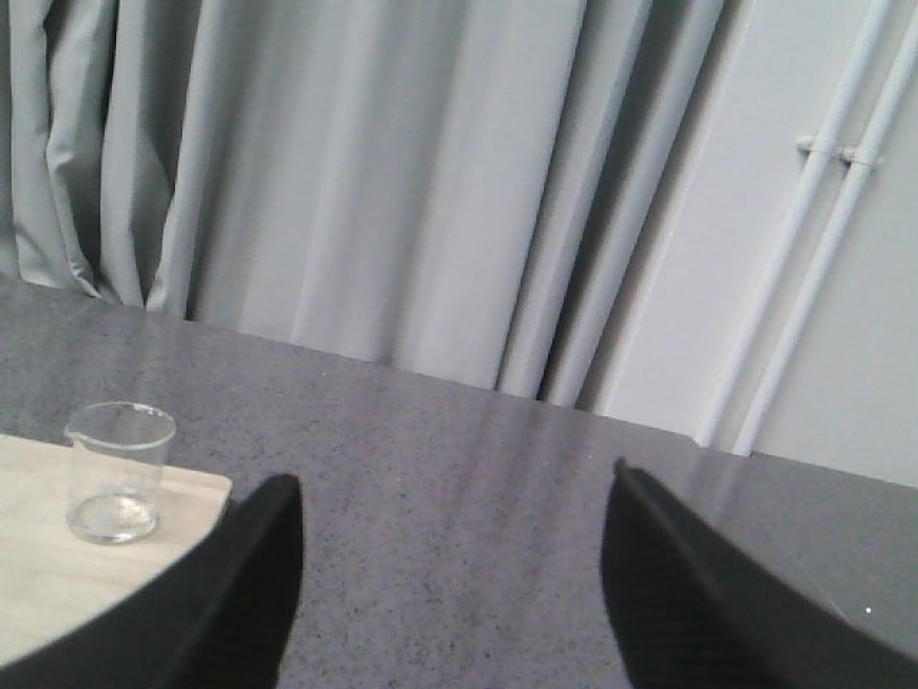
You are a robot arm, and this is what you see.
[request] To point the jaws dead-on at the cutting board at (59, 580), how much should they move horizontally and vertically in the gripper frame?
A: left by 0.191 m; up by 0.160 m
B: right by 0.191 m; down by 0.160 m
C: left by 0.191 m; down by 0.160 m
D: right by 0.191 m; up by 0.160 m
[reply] C
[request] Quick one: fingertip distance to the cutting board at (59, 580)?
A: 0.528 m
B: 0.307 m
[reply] B
